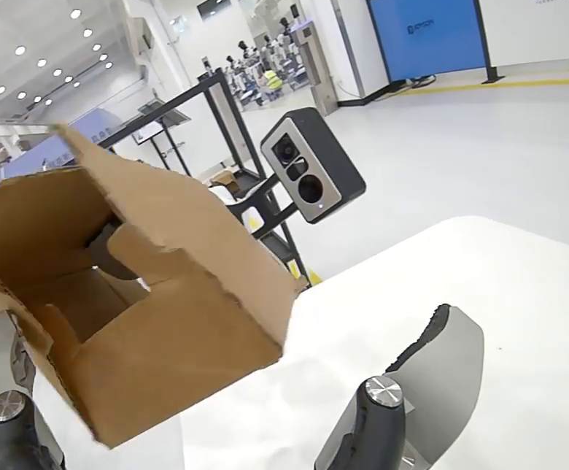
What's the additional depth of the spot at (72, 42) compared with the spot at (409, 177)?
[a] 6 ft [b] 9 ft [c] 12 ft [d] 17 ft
[b]
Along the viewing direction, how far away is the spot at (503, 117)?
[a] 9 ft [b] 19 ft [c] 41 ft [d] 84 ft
[a]
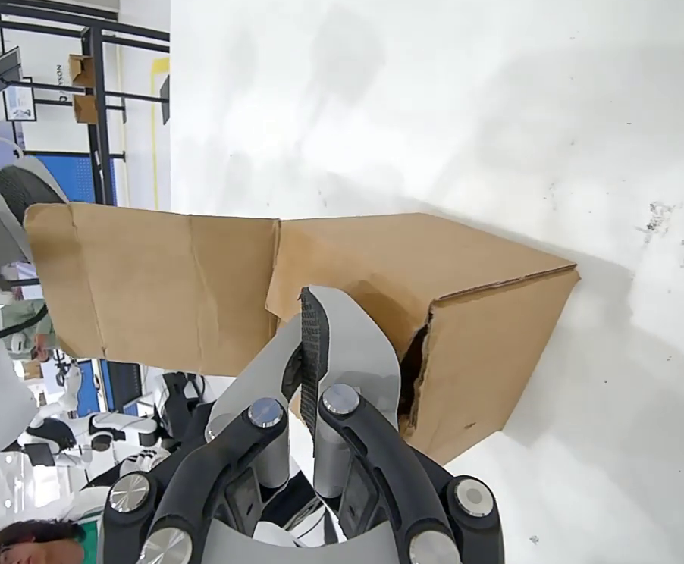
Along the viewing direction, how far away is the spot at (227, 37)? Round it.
1 ft.
